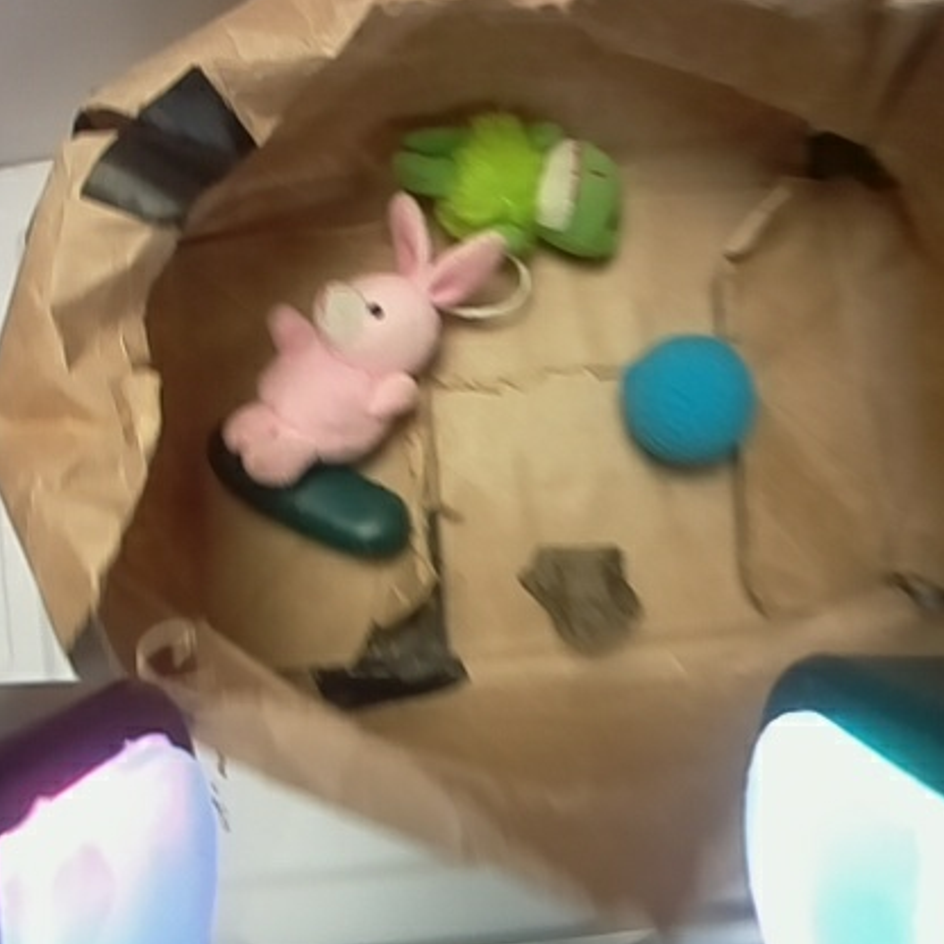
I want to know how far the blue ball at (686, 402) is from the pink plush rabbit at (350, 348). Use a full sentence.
The actual distance between the blue ball at (686, 402) and the pink plush rabbit at (350, 348) is close to 102 mm.
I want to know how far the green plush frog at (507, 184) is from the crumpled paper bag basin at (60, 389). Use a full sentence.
The actual distance between the green plush frog at (507, 184) and the crumpled paper bag basin at (60, 389) is close to 148 mm.
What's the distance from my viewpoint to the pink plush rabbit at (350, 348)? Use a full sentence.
The pink plush rabbit at (350, 348) appears at a camera distance of 226 mm.
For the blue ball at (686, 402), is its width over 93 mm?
no
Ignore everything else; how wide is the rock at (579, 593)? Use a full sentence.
The rock at (579, 593) measures 31 mm across.
